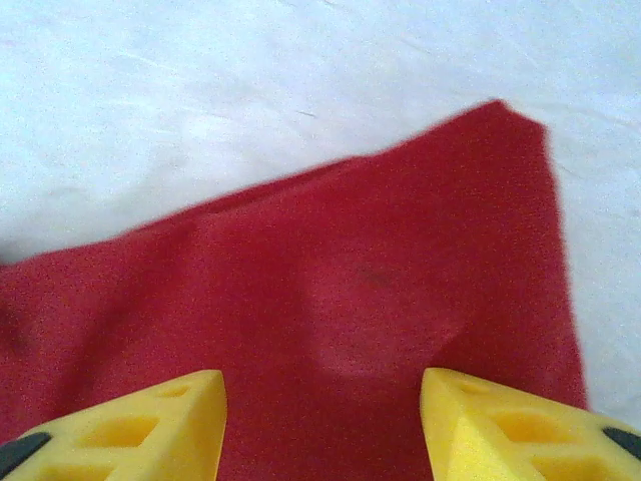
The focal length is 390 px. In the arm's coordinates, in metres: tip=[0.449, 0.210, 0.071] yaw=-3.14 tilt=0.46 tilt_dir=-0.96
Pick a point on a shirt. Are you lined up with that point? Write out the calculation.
Shirt: pixel (381, 271)
Spot straight below the gripper: (348, 345)
Gap right in the picture: about 0.010 m
Gap up in the picture: about 0.023 m
Picture right, in the arm's axes = (cos(yaw), sin(yaw)) = (cos(-3.14), sin(-3.14)) = (-1.000, -0.002)
Picture up, in the arm's axes = (-sin(yaw), cos(yaw)) = (0.002, -1.000)
Move = gap right * picture right + gap up * picture up = 0.010 * (-1.000, -0.002) + 0.023 * (0.002, -1.000) = (-0.010, -0.023) m
New position = tip + move = (0.449, 0.210) + (-0.010, -0.023) = (0.439, 0.187) m
Length of the move = sqrt((-0.010)^2 + (-0.023)^2) = 0.025 m
Lined up (within 0.02 m)? 0.025 >= 0.02, so no
